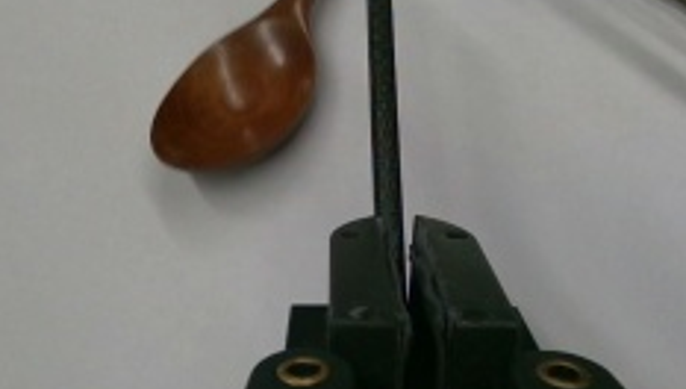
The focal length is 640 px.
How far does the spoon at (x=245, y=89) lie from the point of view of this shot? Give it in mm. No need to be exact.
187 millimetres or so.
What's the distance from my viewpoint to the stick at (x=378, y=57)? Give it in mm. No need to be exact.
Somewhere near 129 millimetres.
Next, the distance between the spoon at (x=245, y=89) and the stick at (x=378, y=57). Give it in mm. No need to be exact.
Straight line: 68 millimetres.
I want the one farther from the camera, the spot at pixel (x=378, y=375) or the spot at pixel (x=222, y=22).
The spot at pixel (x=222, y=22) is further away.
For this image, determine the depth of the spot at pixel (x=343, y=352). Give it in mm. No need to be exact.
It's roughly 75 millimetres from the lens.
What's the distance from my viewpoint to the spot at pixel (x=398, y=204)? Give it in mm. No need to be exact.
I'd say 105 millimetres.
